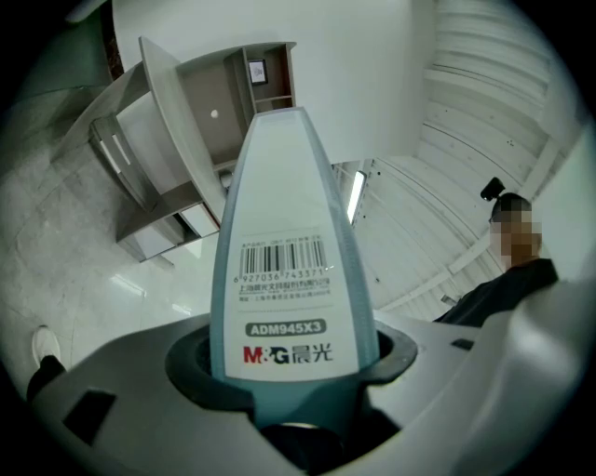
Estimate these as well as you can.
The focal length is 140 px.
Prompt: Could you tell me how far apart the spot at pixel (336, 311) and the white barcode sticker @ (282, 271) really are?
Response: ~3.2 cm

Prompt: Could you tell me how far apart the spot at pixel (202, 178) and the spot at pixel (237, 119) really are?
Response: ~46.6 cm

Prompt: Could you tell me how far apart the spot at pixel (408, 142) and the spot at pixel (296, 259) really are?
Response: ~205.7 cm

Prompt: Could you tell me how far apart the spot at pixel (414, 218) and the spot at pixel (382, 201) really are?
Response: ~67.3 cm

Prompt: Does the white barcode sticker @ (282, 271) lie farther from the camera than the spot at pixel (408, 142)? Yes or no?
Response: no

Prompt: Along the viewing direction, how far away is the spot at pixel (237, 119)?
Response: ~67.4 cm

